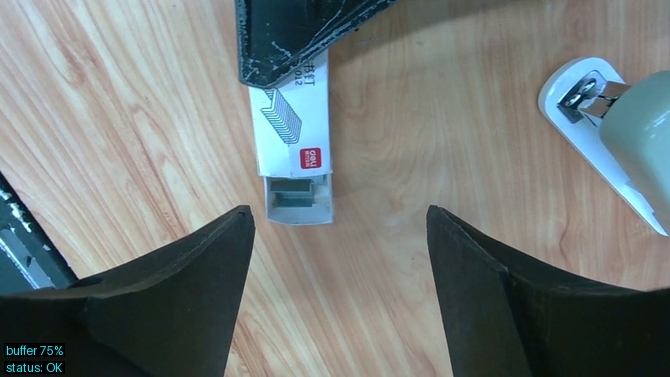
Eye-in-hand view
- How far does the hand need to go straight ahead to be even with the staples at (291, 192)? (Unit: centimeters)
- Still 1.3 centimetres.
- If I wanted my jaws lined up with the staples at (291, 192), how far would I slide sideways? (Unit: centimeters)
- About 1.5 centimetres to the left, I think.
